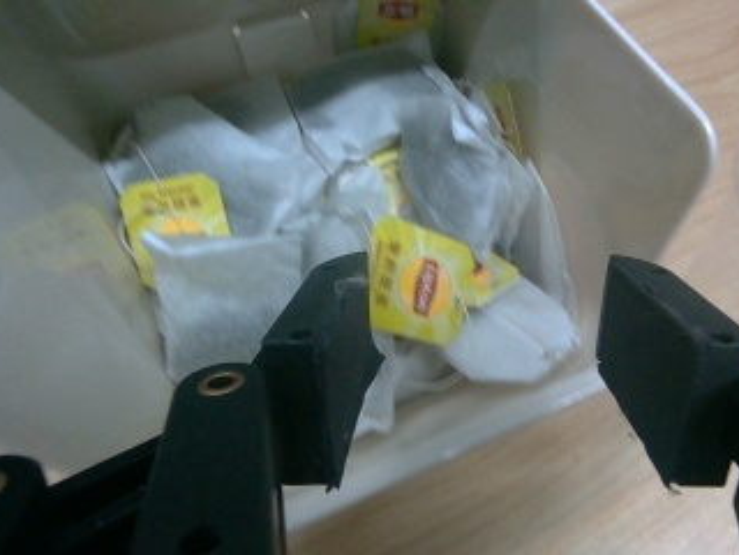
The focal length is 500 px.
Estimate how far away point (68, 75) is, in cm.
14.2
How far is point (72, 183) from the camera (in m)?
0.130
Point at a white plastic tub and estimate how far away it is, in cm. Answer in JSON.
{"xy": [592, 146], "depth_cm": 13.4}
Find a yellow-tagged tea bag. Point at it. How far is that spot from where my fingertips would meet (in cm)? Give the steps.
Where the fingertips would meet: at (483, 311), depth ≈ 11.4 cm
Yellow-tagged tea bag: at (169, 206), depth ≈ 14.7 cm
Ahead = object depth − fingertip depth = 14.7 − 11.4 = 3.3 cm
Right of the fingertips ≈ -9.0 cm
Down from the fingertips ≈ -2.8 cm
Straight-line distance = √(ahead² + right² + down²) = √(3.3² + (-9.0)² + (-2.8)²) = 10.0 cm
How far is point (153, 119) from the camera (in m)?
0.152
